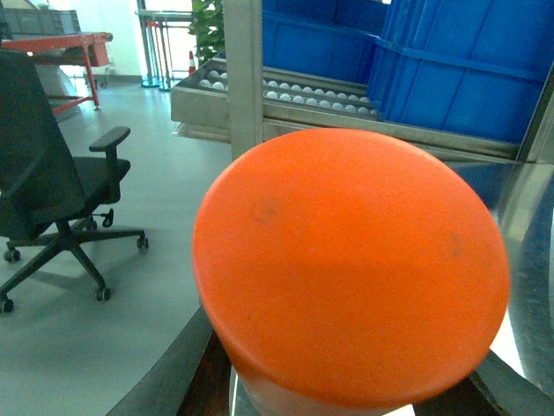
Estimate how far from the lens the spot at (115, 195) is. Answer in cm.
151.1 centimeters
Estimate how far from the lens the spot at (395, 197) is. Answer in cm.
6.9 centimeters
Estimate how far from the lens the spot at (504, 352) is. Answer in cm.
33.0 centimeters
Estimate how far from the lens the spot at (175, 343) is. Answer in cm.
7.5 centimeters
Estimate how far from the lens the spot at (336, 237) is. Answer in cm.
6.7 centimeters
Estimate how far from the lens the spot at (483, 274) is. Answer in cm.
6.4 centimeters
